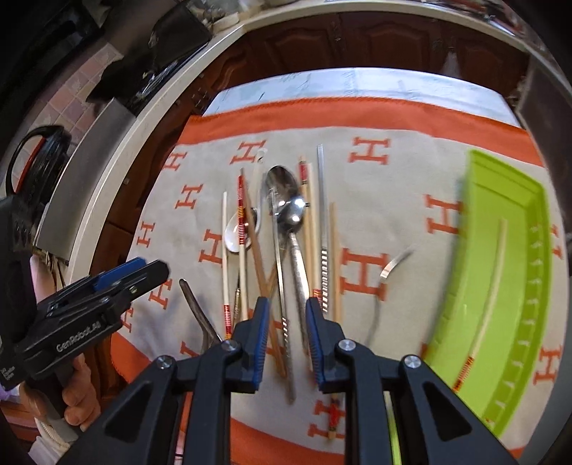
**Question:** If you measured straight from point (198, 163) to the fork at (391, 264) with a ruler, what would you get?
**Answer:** about 33.2 cm

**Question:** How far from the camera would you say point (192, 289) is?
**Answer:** about 25.3 cm

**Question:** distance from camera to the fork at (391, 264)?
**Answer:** about 18.8 cm

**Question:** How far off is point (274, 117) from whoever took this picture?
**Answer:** about 31.2 cm

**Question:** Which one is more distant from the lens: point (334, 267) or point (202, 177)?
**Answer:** point (202, 177)

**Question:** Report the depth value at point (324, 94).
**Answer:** about 30.7 cm

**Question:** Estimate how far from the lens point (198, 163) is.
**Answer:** about 33.6 cm

